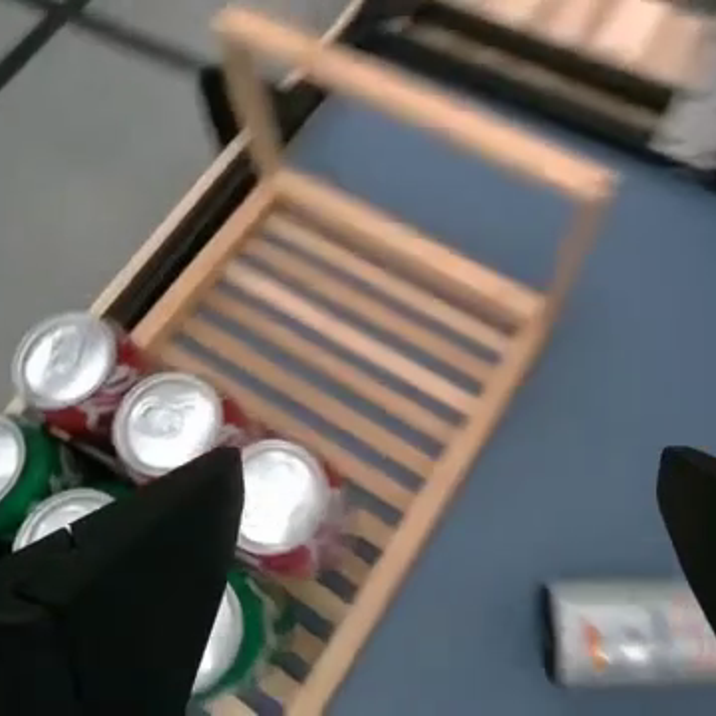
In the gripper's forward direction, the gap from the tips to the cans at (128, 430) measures 195 mm.
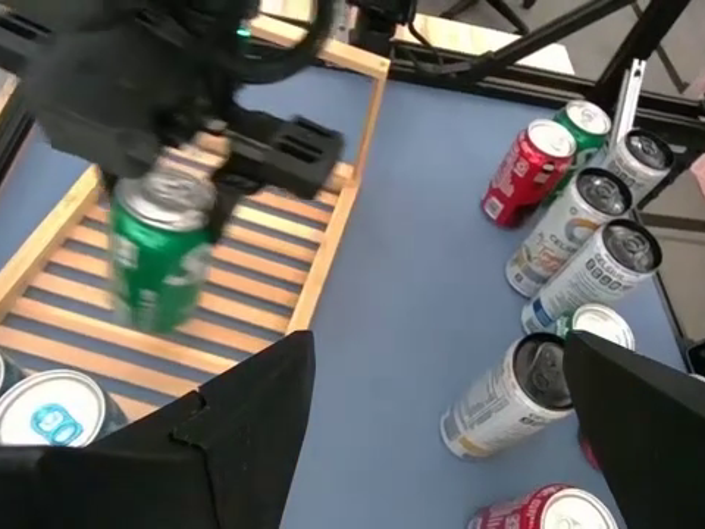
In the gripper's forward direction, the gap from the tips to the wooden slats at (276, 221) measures 389 mm.
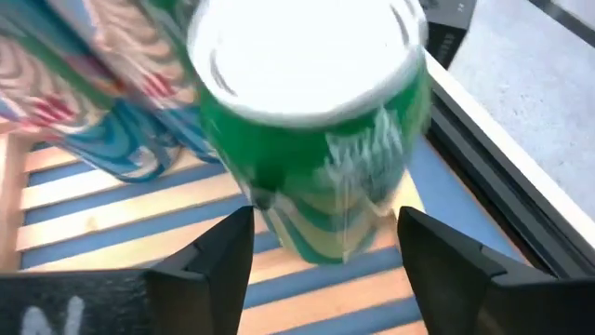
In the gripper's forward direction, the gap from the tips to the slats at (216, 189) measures 77 mm.
